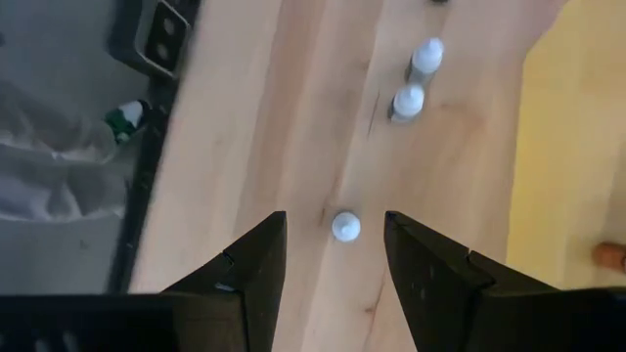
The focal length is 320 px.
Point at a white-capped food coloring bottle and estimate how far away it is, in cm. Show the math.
Pixel: (344, 227)
Opposite edges: (345, 211), (345, 242)
Span in the image = 242 - 211 = 31 px
Actual span ≈ 2.1 cm
Depth = focal length * actual span / span in the image = 320 * 2.1 / 31 = 21.7 cm
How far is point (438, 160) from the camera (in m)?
0.225
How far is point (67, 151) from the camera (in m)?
0.260
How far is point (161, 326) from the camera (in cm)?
3.5
